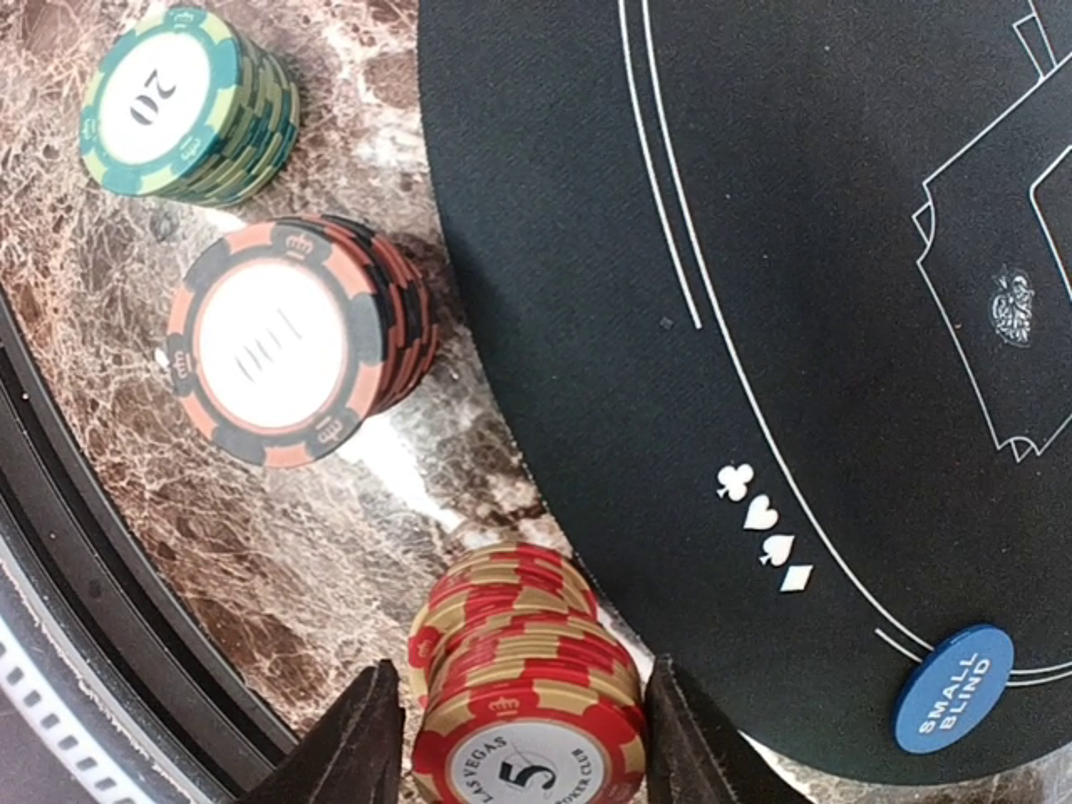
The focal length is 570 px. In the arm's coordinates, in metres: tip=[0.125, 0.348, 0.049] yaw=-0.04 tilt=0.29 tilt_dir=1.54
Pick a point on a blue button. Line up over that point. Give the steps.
Blue button: at (950, 694)
Where the gripper would land: (522, 694)
Gap right in the picture ≈ 0.132 m
Gap up in the picture ≈ -0.044 m
Picture right, in the arm's axes = (cos(yaw), sin(yaw)) = (cos(-0.04), sin(-0.04)) = (0.999, -0.040)
Picture up, in the arm's axes = (-sin(yaw), cos(yaw)) = (0.040, 0.999)
Move = gap right × picture right + gap up × picture up = 0.132 × (0.999, -0.040) + (-0.044) × (0.040, 0.999) = (0.130, -0.049) m
New position = tip + move = (0.125, 0.348) + (0.130, -0.049) = (0.255, 0.299) m
Length of the move = √(0.130² + (-0.049)²) = 0.139 m
Lined up before moving (within 0.02 m)? 0.139 ≥ 0.02, so no
